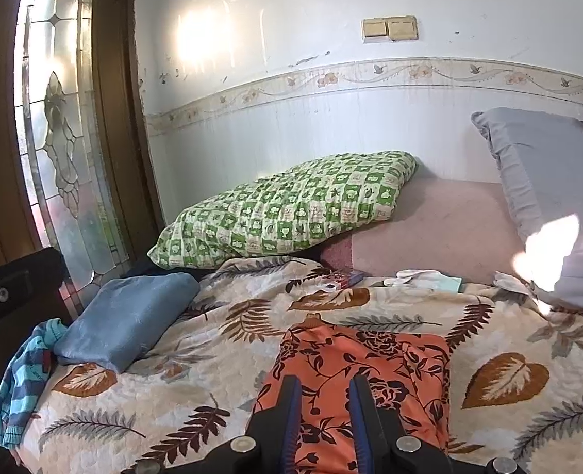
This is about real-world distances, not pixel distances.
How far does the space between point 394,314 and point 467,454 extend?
1.104ft

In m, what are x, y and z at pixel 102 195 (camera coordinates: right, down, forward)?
(-0.775, -0.205, 1.137)

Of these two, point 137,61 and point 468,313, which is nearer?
point 468,313

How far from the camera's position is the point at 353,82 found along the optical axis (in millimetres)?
949

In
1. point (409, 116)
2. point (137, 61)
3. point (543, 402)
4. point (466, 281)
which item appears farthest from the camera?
point (137, 61)

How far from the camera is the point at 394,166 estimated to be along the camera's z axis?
770mm

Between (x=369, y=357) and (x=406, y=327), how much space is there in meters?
0.171

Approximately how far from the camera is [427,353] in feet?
1.342

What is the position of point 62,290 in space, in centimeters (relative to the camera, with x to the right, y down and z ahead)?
(-87.2, 14.7, 96.2)

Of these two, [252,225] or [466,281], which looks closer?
[466,281]

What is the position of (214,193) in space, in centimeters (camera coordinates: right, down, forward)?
(-33.5, -19.9, 135.8)

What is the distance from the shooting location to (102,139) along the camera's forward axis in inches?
43.64

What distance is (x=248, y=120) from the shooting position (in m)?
1.162

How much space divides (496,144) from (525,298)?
0.406 meters

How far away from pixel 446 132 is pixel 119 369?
104.8cm

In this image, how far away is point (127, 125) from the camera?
47.64 inches

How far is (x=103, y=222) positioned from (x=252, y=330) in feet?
3.026

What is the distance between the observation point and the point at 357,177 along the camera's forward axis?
2.401ft

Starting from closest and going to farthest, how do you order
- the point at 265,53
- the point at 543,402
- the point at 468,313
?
the point at 543,402, the point at 468,313, the point at 265,53

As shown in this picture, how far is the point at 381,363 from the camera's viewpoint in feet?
1.316

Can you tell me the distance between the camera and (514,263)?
0.597 m

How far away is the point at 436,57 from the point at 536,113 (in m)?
0.344

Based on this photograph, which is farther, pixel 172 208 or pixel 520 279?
pixel 172 208
